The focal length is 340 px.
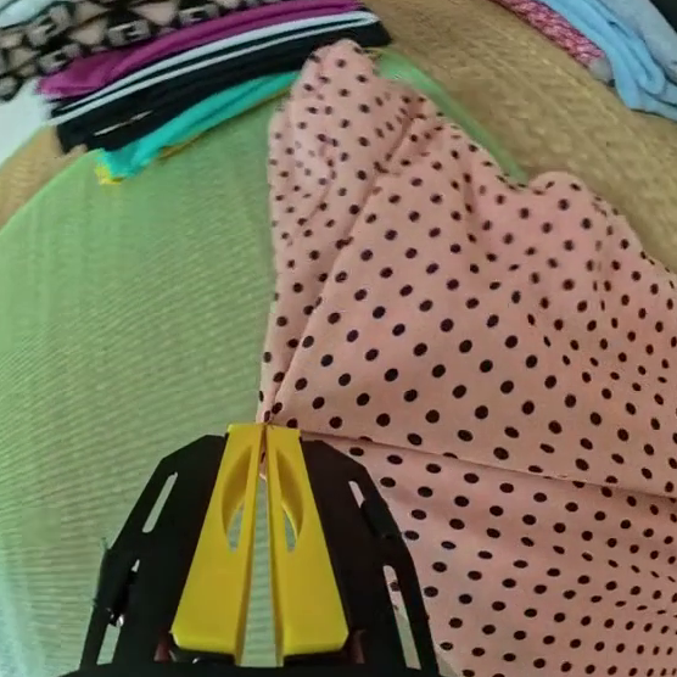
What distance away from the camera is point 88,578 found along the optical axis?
0.679 ft

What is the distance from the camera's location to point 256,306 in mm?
287

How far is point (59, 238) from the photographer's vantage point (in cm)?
40.4

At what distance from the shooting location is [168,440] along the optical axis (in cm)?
26.3

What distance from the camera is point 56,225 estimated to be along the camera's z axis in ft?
1.362

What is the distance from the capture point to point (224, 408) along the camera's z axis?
0.870 feet

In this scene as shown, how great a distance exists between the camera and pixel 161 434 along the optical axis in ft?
0.869
